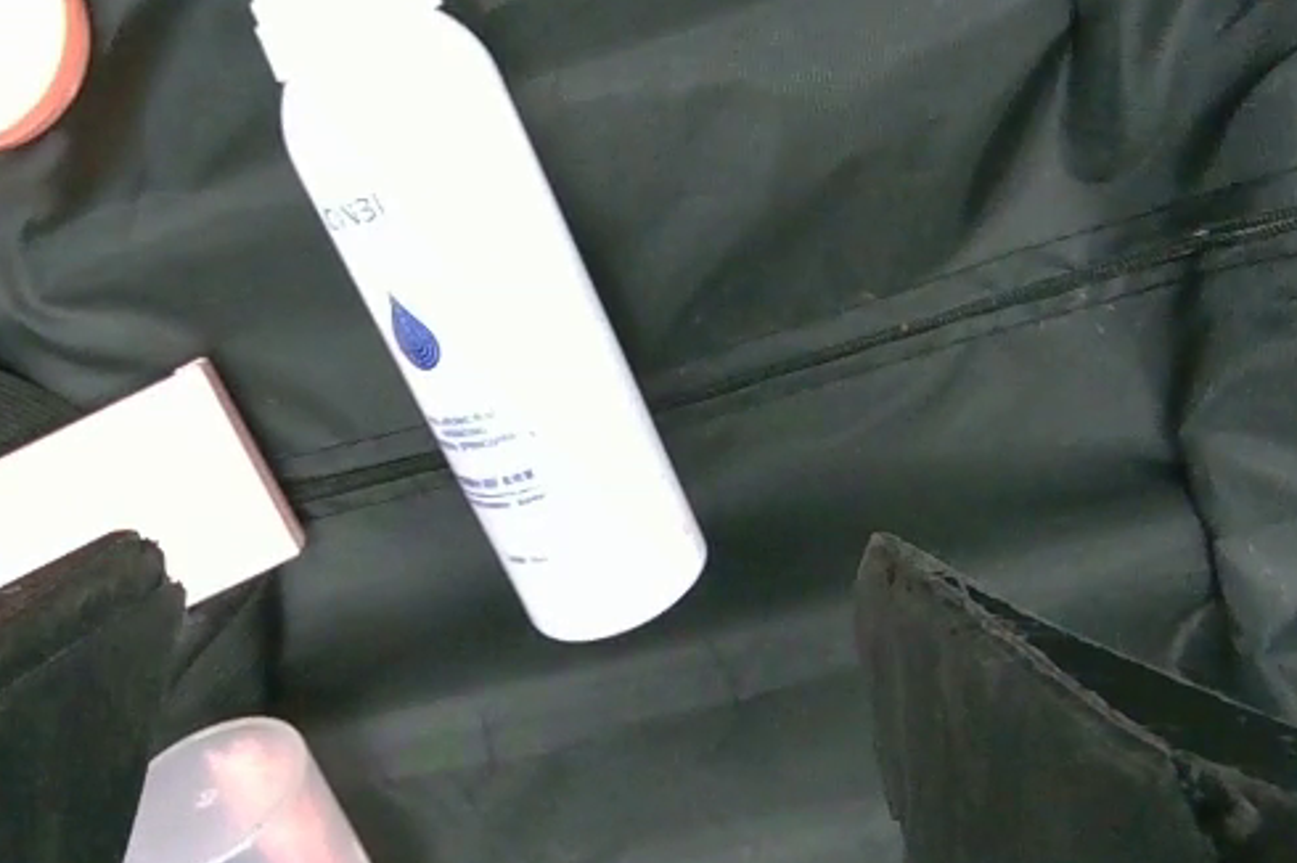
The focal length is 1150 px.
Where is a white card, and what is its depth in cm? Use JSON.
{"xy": [146, 469], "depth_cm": 27.3}
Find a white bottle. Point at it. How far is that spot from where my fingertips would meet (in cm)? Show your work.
Where the fingertips would meet: pixel (502, 555), depth ≈ 14.9 cm
White bottle: pixel (403, 133), depth ≈ 21.2 cm
Ahead = object depth − fingertip depth = 21.2 − 14.9 = 6.3 cm
Right of the fingertips ≈ -2.0 cm
Down from the fingertips ≈ -7.1 cm
Straight-line distance = √(ahead² + right² + down²) = √(6.3² + (-2.0)² + (-7.1)²) = 9.7 cm
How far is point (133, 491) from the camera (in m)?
0.273
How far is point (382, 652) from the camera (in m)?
0.285
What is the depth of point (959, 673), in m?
0.109
